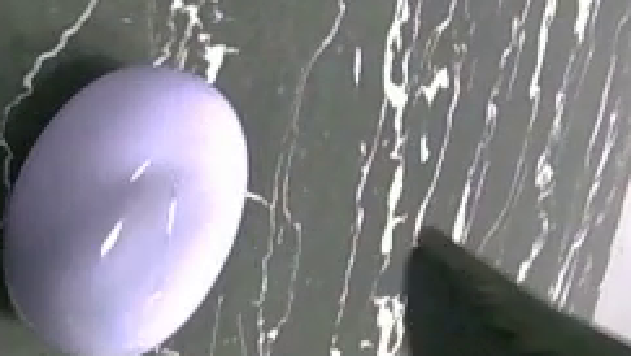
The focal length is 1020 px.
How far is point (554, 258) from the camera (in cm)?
53.0
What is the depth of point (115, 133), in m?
0.149
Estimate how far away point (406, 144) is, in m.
0.297
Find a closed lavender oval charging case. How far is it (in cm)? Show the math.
Location: (125, 209)
Edge pixels: (58, 346), (192, 76)
Size in the image = √((192 − 58)² + (346 − 76)²) = 301 px
True size ≈ 4.6 cm
Depth = focal length × true size / size in the image = 1020 × 4.6 / 301 = 15.6 cm
